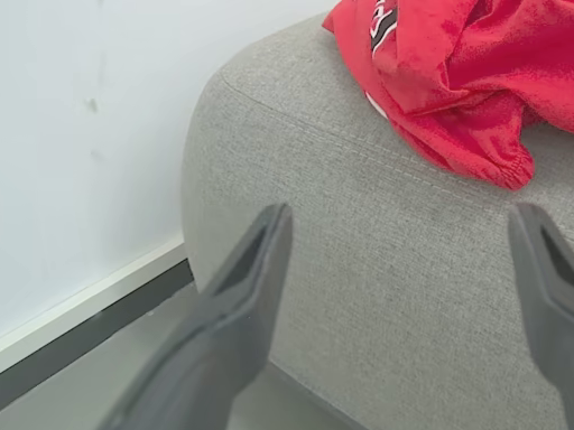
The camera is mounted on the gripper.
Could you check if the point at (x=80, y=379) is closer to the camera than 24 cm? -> No
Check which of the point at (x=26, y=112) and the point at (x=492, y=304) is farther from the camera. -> The point at (x=26, y=112)
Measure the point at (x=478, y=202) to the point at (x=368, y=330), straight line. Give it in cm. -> Roughly 11.7 cm
